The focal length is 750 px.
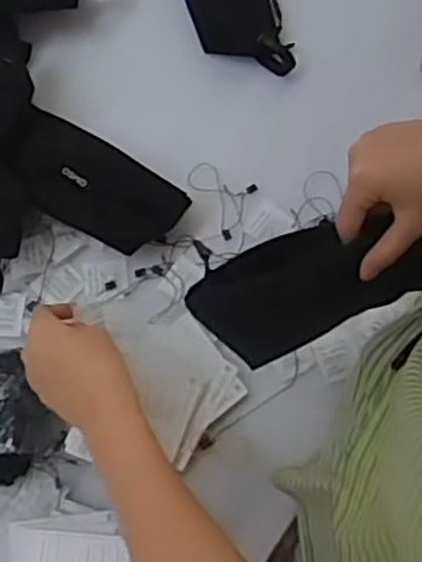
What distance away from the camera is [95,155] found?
29.02 inches

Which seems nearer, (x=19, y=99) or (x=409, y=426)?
(x=409, y=426)

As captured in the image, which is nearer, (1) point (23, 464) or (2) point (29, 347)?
(2) point (29, 347)

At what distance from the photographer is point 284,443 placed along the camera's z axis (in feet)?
2.287

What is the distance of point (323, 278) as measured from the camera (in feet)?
1.813

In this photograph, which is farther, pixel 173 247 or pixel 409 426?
pixel 173 247

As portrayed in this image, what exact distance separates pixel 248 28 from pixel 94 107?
0.187 meters

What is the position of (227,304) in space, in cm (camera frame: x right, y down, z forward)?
(1.2, 1.5, 56.6)

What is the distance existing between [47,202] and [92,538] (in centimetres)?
29.5

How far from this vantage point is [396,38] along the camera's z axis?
78.1 centimetres

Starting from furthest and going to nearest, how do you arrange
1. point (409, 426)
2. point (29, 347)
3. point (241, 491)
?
point (241, 491)
point (29, 347)
point (409, 426)

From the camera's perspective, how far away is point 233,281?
560mm

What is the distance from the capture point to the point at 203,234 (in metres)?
0.744

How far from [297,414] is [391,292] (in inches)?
7.45

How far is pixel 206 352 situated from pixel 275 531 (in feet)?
0.514

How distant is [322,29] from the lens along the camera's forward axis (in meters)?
0.787

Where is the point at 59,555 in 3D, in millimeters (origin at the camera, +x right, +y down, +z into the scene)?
(-118, 207, 626)

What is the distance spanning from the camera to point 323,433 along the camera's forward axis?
2.300ft

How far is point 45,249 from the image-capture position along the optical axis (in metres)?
0.739

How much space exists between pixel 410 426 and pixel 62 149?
0.425 metres

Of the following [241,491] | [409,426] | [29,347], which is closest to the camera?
[409,426]

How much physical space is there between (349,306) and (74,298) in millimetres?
290

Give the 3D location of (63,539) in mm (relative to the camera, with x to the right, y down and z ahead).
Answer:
(-115, 197, 628)
